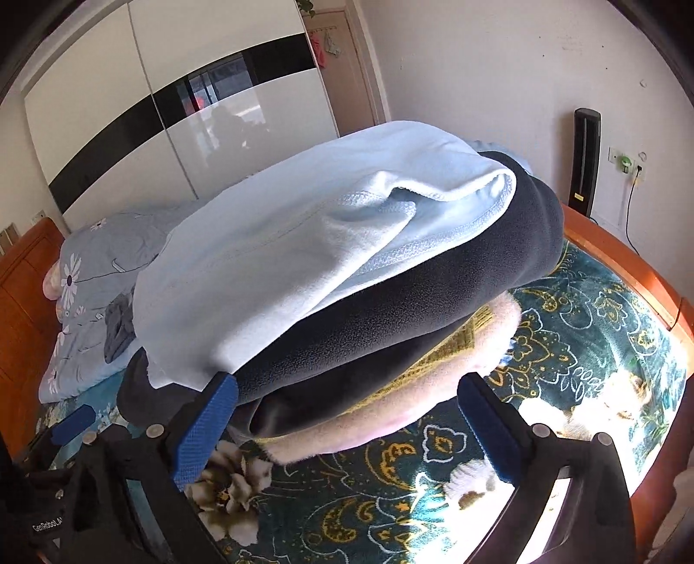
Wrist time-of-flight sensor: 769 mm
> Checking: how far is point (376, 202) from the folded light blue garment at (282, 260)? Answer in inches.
2.0
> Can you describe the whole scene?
A bedroom is seen from just behind a gripper, with a pile of folded fabrics in light blue, dark grey, yellow and pale pink on a patterned teal bed cover. Grey floral bedding lies at the left side of the bed. Behind it are a glossy white wardrobe with a black band, a door and a plain pale wall.
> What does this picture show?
It shows a stack of folded clothes or soft fabrics on a bed with a teal floral cover, with gripper fingers in the foreground.
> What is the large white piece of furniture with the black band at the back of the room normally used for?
It is a wardrobe, normally used for storing clothes.
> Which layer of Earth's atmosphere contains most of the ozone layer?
Most of the ozone layer is in the stratosphere.
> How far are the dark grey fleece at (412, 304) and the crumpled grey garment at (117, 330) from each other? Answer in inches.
30.3
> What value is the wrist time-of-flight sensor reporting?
The wrist time-of-flight sensor is reporting 769 mm.
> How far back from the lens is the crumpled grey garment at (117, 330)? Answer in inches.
20.7
